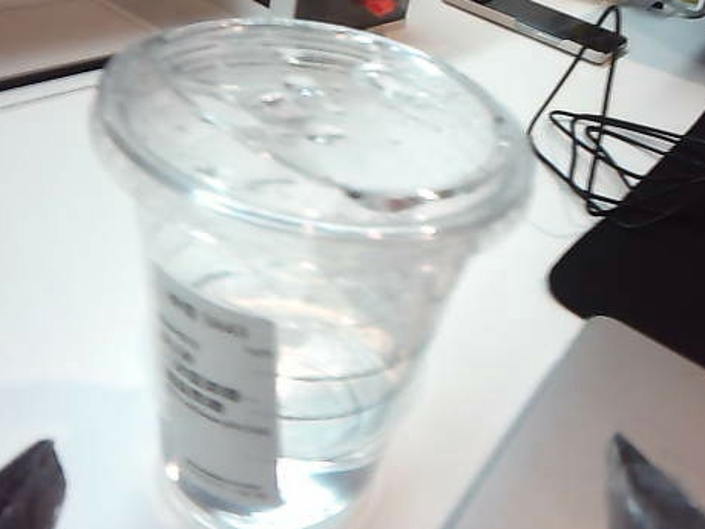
- Robot: what's my move to the coffee cup in my own frame, on all axes?
- 9 mm to the left, 3 mm up and 37 mm forward.
